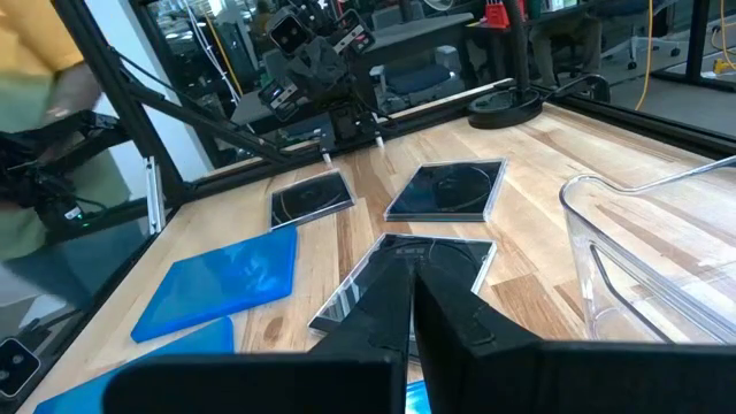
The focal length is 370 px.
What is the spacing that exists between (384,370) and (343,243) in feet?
1.351

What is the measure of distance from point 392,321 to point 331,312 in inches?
11.33

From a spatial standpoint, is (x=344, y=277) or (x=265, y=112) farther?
(x=265, y=112)

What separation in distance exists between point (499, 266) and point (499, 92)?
0.480 metres

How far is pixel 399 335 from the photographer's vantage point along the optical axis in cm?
6.2

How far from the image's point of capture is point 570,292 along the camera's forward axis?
28.6 centimetres

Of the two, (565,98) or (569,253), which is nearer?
(569,253)

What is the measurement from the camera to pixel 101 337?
40.8 centimetres

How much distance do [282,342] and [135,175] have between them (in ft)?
2.396

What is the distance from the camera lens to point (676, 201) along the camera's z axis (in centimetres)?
34.3

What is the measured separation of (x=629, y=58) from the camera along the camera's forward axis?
9.668 ft

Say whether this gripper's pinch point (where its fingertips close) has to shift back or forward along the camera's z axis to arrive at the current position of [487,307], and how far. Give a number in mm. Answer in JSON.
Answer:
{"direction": "back", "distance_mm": 38}

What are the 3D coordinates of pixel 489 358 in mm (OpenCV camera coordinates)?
(17, 21, 52)

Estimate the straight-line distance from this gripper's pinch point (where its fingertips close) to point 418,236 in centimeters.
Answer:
30.6

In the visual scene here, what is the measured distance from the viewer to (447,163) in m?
0.552

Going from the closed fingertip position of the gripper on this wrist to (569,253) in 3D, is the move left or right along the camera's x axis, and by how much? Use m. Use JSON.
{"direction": "right", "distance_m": 0.163}

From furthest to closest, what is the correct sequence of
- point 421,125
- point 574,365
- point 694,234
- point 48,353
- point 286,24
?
point 421,125 > point 286,24 > point 48,353 > point 694,234 > point 574,365

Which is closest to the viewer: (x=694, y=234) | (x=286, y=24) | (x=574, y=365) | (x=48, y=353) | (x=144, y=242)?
(x=574, y=365)

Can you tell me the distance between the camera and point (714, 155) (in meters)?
0.383

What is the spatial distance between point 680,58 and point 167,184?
3812mm

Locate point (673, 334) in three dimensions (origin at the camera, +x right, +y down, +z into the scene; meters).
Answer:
(0.192, 0.080, 0.234)

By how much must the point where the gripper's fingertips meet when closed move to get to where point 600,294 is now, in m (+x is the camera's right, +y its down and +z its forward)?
(0.162, 0.047, 0.169)

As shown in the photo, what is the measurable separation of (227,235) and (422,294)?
523mm

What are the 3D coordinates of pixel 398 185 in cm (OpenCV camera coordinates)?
(3.9, -3.3, 54.4)

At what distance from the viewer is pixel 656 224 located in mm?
324

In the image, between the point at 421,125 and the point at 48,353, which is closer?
the point at 48,353

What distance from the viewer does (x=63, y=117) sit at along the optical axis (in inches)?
27.65
